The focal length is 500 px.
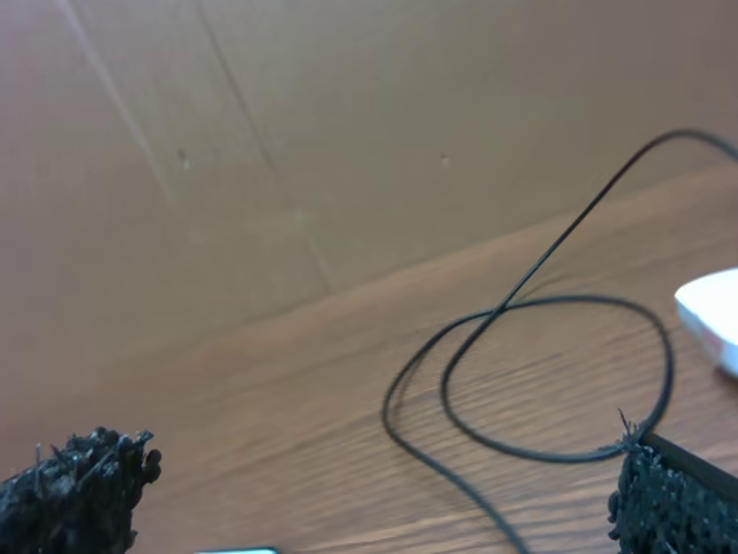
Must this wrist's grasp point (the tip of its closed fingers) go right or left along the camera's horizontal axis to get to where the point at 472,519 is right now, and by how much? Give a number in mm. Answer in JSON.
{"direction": "right", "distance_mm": 58}

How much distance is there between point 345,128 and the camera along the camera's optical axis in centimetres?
58.1

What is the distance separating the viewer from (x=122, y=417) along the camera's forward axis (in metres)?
0.597

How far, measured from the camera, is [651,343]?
0.355 metres

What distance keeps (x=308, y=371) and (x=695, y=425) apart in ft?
1.128

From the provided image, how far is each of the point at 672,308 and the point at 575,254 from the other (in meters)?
0.139

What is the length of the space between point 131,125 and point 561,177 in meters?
0.516

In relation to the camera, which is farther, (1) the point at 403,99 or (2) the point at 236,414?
(1) the point at 403,99

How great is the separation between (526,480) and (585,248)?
28.8 centimetres

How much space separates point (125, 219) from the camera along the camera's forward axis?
65.3 cm

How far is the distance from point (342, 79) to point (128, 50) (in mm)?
244

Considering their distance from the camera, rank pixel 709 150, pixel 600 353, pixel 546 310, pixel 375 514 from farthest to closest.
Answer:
pixel 709 150, pixel 546 310, pixel 600 353, pixel 375 514

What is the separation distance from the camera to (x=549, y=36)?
0.520 metres

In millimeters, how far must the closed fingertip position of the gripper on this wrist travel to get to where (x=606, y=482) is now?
239

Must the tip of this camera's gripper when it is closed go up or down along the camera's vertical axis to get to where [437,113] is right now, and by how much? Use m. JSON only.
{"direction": "up", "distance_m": 0.221}

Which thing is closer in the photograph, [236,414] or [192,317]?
[236,414]

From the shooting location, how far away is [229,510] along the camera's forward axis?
0.384 meters

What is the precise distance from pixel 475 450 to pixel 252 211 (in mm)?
419

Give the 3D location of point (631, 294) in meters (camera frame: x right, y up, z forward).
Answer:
(0.221, -0.015, 0.412)

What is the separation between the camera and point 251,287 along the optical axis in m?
0.677

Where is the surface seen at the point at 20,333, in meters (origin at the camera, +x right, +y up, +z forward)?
(-0.510, -0.082, 0.744)

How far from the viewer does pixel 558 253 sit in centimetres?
52.1

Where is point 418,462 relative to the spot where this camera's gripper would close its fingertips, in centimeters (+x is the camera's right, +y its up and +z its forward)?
(3.2, -9.5, 25.3)

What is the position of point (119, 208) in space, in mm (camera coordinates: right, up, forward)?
(-319, 88, 647)

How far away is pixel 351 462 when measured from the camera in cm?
37.5

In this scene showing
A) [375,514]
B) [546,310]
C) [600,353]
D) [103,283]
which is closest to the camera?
[375,514]

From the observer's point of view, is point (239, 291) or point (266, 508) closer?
point (266, 508)
